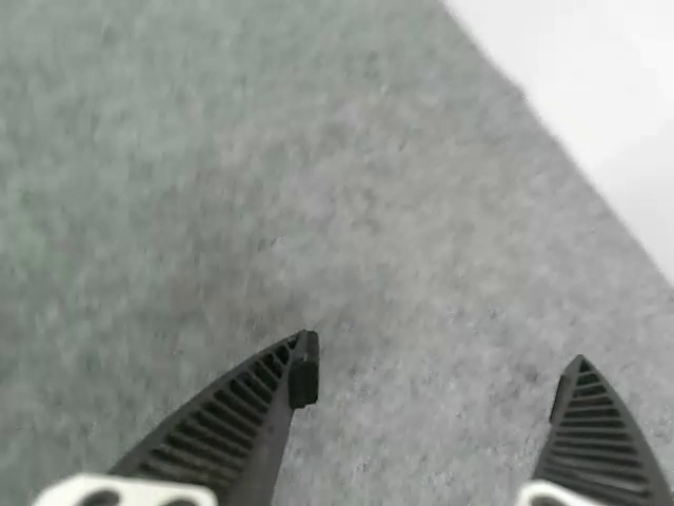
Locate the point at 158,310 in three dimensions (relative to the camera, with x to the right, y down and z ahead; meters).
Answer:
(-0.082, 0.025, 0.209)

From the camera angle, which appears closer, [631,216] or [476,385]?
[476,385]

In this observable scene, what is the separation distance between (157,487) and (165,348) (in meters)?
0.137

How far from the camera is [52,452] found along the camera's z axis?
0.172 meters

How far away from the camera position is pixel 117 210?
8.76 inches

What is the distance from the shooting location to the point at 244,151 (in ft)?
0.871

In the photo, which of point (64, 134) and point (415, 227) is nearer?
point (64, 134)

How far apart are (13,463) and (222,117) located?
190mm

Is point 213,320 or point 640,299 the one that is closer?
point 213,320

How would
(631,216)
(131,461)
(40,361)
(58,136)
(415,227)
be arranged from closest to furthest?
(131,461), (40,361), (58,136), (415,227), (631,216)

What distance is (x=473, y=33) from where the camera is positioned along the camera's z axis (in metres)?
0.417

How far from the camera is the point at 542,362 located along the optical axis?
0.276 meters

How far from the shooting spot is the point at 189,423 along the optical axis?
0.089 m

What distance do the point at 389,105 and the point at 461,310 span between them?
151 mm

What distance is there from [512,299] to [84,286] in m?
0.229

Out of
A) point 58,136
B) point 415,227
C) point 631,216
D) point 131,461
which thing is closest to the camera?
point 131,461

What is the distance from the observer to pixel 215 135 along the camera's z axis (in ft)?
0.864

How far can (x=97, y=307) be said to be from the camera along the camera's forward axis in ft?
0.657

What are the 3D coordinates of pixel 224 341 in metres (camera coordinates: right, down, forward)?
(-0.054, 0.039, 0.213)

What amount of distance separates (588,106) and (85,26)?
1.155 ft

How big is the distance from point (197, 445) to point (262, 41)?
0.288 meters

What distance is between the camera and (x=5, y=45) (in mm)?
240

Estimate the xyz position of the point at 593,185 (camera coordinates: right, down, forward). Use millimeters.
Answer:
(195, -54, 375)
